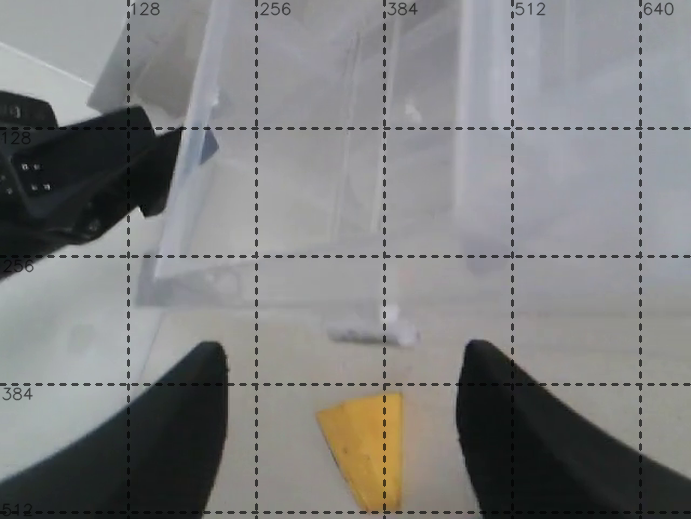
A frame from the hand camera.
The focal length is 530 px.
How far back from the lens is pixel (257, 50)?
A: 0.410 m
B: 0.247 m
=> B: 0.247 m
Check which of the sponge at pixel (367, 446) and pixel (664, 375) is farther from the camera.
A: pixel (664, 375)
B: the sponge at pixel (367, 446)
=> B: the sponge at pixel (367, 446)
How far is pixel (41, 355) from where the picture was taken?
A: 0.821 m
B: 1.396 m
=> A: 0.821 m
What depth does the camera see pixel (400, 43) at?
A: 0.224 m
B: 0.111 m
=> A: 0.224 m
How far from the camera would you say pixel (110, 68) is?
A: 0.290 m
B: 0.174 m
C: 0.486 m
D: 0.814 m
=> A: 0.290 m
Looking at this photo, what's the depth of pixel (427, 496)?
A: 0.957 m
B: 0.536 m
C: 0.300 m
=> C: 0.300 m
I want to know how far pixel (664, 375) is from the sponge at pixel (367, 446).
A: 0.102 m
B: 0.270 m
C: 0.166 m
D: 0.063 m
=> C: 0.166 m
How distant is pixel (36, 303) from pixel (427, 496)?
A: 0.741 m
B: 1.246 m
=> A: 0.741 m
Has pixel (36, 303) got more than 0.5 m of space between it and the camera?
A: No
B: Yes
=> B: Yes
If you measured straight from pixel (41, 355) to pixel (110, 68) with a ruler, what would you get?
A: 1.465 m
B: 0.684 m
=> B: 0.684 m
